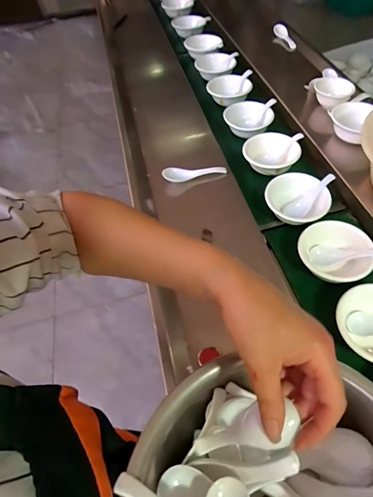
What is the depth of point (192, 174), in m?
0.640
